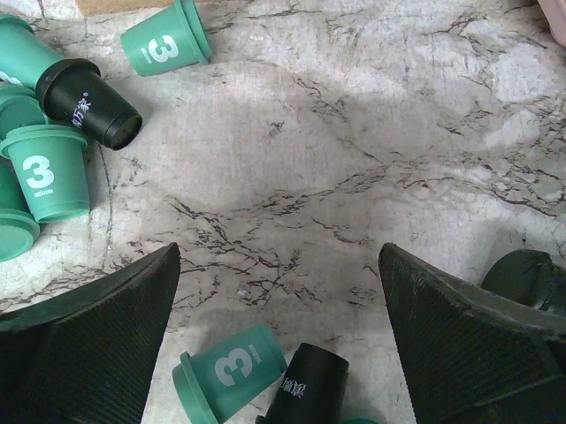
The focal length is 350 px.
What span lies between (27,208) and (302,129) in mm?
147

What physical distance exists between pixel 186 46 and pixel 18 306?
0.526 feet

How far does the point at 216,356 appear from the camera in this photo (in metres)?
0.144

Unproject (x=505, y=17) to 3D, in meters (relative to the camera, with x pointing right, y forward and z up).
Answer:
(0.146, 0.227, 0.130)

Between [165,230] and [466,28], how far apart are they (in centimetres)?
22.6

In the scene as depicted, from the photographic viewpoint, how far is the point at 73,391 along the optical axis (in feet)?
0.242

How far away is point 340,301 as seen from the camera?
0.178 m

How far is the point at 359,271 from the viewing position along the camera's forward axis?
18.3 cm

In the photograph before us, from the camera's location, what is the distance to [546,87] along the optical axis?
21.5 centimetres

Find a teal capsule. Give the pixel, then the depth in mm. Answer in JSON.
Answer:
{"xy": [230, 371], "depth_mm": 141}

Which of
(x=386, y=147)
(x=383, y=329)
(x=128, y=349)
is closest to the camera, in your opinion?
(x=128, y=349)

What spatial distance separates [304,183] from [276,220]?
1.04 inches

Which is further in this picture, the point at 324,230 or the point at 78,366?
the point at 324,230

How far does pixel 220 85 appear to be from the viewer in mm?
206

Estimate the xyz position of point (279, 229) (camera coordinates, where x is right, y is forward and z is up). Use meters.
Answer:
(-0.003, 0.186, -0.008)

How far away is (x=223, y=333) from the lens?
172 mm

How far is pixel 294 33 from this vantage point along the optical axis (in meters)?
0.217

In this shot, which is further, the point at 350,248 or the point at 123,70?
the point at 123,70
